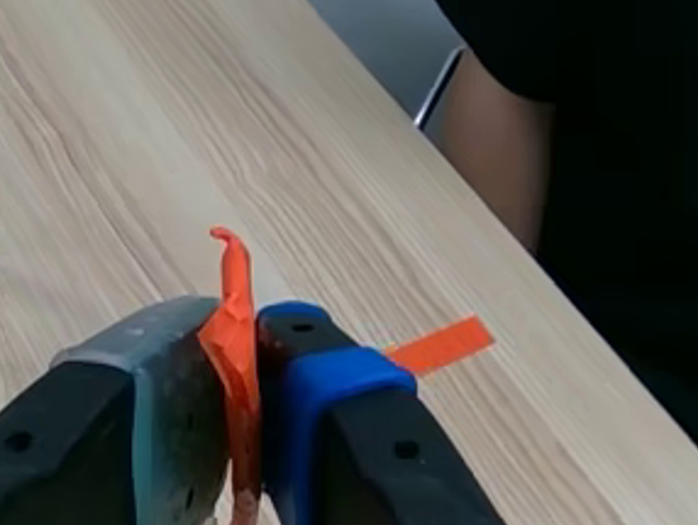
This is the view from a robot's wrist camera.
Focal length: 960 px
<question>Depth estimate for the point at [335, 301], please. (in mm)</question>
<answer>518 millimeters</answer>
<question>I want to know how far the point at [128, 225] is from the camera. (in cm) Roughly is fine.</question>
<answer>51 centimeters</answer>
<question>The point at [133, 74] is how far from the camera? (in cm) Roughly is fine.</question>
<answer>59 centimeters</answer>
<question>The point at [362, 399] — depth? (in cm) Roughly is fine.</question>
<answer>10 centimeters</answer>
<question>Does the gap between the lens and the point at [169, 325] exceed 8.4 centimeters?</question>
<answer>yep</answer>
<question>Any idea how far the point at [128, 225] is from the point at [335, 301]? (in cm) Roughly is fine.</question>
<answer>12 centimeters</answer>
